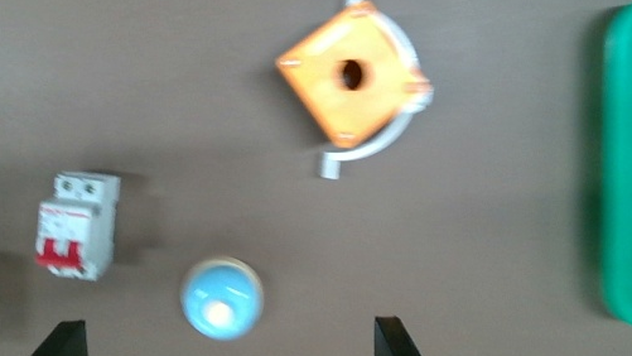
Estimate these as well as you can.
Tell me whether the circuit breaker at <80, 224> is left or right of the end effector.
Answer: left
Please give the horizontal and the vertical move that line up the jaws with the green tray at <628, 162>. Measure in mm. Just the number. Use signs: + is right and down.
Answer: [318, -21]
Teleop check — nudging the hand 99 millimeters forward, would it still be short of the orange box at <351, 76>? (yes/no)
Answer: Yes
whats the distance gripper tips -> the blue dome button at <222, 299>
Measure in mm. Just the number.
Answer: 221
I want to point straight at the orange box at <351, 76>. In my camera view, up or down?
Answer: up
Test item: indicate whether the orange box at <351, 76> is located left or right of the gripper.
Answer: right
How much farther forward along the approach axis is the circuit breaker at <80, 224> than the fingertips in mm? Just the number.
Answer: 186
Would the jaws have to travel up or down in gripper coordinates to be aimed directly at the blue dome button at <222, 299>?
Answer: down
